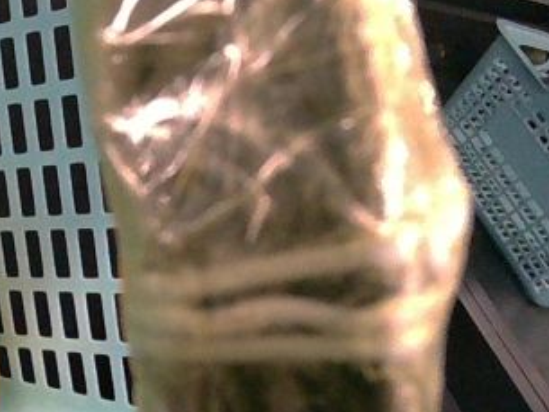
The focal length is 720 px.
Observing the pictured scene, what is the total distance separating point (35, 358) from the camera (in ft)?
0.964

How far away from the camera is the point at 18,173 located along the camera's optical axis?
0.919ft

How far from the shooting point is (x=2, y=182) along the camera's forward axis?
0.283 m

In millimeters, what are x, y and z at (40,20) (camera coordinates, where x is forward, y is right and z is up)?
(269, -89, 71)

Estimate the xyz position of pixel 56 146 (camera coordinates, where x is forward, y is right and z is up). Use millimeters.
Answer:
(271, -84, 23)

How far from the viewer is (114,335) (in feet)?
0.899

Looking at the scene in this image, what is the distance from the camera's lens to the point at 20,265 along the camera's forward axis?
0.929 feet

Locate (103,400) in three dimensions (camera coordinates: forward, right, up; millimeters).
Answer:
(290, -71, -82)

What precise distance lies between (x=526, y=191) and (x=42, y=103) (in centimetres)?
98.7

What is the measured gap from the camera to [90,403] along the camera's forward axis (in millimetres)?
291

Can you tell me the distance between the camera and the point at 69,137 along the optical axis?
0.268 meters

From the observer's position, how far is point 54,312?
28.5cm

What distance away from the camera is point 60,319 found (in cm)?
28.5
